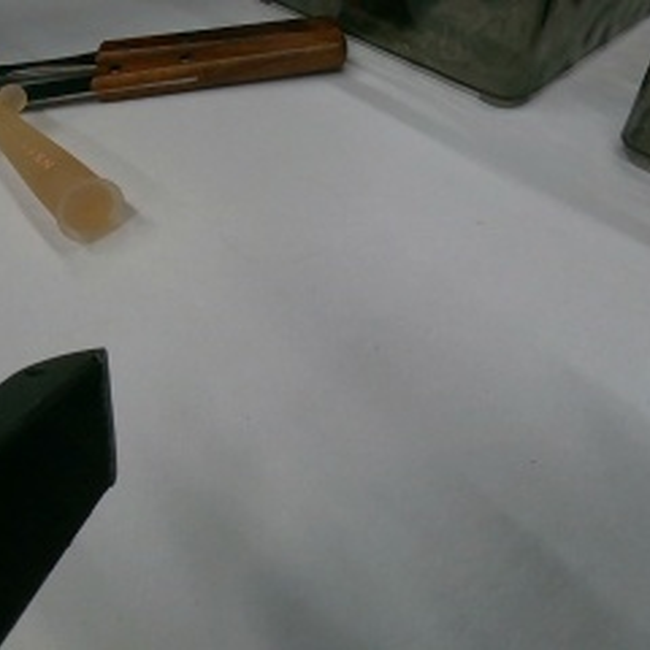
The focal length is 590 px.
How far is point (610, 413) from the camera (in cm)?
13.7
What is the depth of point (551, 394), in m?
0.140
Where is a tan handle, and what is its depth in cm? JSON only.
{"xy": [166, 63], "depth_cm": 22.5}
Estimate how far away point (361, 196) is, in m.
0.187
